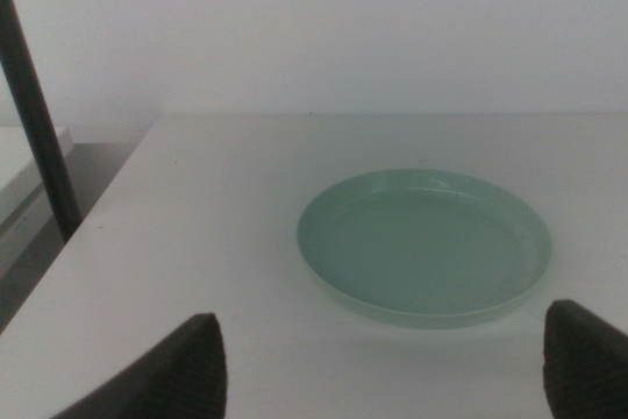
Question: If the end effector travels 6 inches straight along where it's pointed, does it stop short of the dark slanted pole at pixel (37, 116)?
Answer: yes

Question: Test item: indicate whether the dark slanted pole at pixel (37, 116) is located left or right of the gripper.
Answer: left

